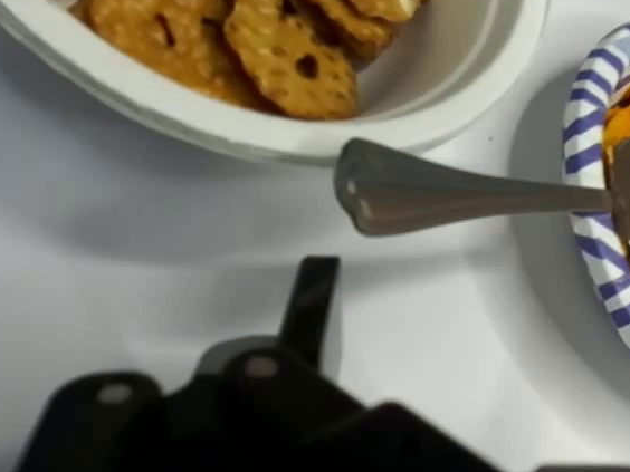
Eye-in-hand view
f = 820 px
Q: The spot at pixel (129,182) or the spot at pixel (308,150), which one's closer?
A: the spot at pixel (308,150)
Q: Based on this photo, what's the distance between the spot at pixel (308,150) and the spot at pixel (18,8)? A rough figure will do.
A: 6cm
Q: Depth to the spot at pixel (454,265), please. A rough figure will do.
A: 24cm
